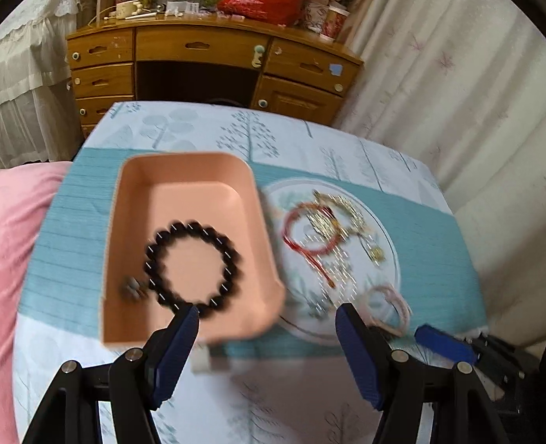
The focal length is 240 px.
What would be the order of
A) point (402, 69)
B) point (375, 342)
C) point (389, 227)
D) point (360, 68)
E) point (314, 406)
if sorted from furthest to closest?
point (360, 68)
point (402, 69)
point (389, 227)
point (314, 406)
point (375, 342)

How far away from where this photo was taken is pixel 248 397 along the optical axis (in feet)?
0.51

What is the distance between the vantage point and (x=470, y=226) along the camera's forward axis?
36.2 cm

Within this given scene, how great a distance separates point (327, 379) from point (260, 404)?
0.215 ft

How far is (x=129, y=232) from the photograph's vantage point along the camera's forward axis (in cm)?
19.7

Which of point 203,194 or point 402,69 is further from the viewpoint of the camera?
point 402,69

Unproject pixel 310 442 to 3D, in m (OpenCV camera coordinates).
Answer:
(0.035, 0.188, 0.141)

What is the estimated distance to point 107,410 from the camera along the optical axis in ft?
0.37

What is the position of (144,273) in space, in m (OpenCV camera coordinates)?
(-0.114, 0.044, 0.188)

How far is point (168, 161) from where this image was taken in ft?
0.73

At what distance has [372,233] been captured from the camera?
29.4cm

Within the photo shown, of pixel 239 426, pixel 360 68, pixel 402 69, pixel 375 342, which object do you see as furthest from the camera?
pixel 360 68

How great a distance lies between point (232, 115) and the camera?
356 millimetres

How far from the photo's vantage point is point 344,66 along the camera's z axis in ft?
2.41

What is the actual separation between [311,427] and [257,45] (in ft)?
3.15

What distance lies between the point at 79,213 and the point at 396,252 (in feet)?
1.27

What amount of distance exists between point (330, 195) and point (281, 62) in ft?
2.28

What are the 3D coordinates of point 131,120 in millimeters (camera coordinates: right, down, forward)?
(-213, -161, 299)

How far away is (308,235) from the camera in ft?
0.86

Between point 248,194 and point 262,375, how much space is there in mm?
166

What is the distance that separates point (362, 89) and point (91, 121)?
117.2cm

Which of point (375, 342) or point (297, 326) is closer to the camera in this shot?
point (375, 342)

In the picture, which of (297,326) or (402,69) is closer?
(297,326)
